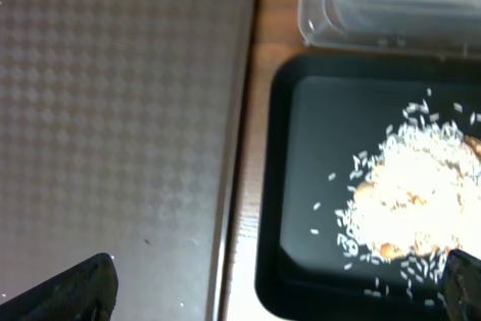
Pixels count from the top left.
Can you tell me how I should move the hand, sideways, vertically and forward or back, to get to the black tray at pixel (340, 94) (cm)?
right: 5.0 cm, up: 1.2 cm, forward: 17.7 cm
